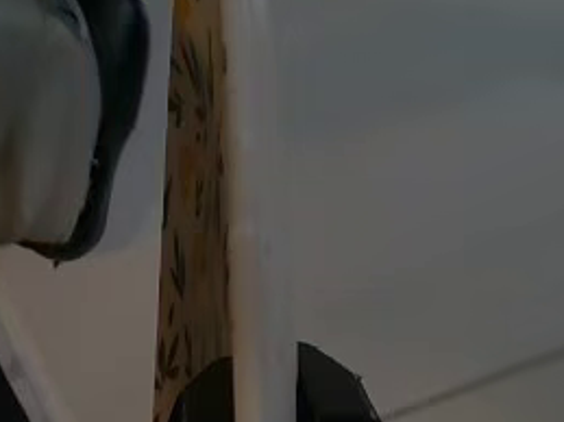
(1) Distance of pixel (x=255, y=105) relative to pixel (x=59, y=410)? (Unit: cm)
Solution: roughly 61.3 cm
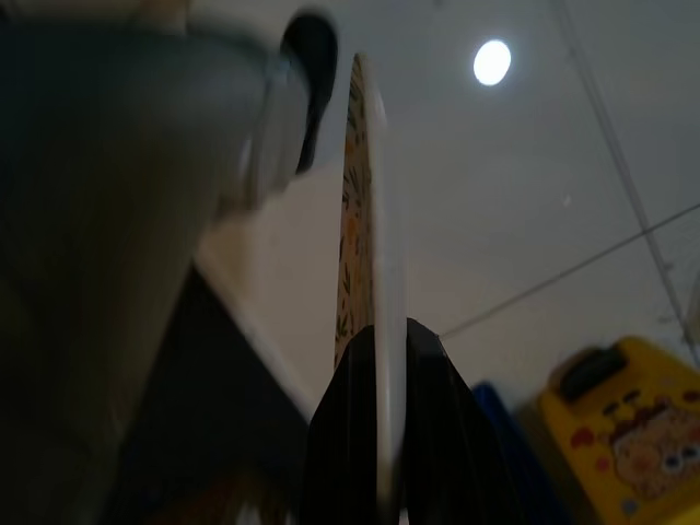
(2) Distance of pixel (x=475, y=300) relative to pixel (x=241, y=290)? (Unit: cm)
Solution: roughly 34.4 cm
